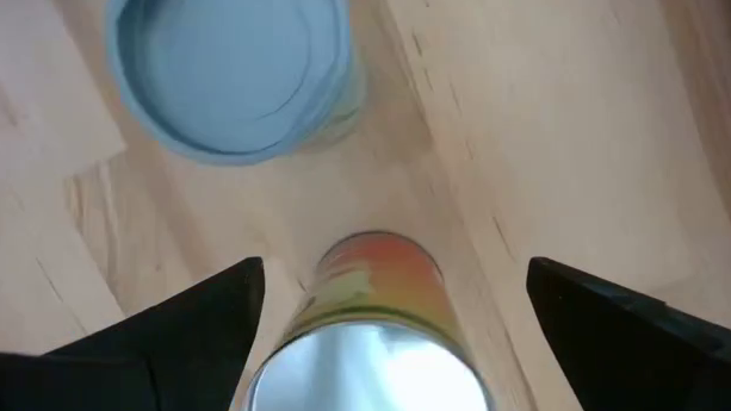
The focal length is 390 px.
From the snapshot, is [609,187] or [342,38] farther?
[609,187]

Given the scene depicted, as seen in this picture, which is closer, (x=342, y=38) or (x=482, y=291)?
(x=342, y=38)

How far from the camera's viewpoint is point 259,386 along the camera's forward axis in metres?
0.10

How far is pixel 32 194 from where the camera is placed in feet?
0.64

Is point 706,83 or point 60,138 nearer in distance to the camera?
point 706,83

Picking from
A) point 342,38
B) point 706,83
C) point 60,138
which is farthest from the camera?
point 60,138

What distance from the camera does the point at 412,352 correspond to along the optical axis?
95 millimetres

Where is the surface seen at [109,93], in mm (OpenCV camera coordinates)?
(-123, -54, 185)

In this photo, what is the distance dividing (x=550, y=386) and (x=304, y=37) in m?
0.20

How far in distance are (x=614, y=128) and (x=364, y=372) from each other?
15.7 cm

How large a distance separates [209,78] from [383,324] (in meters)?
0.08

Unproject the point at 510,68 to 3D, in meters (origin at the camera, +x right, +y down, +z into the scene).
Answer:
(0.065, -0.061, 0.172)

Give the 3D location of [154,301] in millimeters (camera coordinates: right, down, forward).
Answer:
(-109, 50, 199)

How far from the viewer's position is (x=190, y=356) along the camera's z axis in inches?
2.65

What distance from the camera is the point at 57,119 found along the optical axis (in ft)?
0.62

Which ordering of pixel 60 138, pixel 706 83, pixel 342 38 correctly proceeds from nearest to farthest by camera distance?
pixel 342 38 < pixel 706 83 < pixel 60 138

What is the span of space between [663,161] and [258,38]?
18.1cm

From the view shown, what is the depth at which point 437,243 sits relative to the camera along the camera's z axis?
18.6cm

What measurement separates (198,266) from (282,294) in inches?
1.76

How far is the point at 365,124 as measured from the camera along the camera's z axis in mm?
179

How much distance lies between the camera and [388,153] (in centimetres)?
18.1

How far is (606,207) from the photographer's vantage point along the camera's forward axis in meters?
0.18

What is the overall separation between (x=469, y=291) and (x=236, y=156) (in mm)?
133
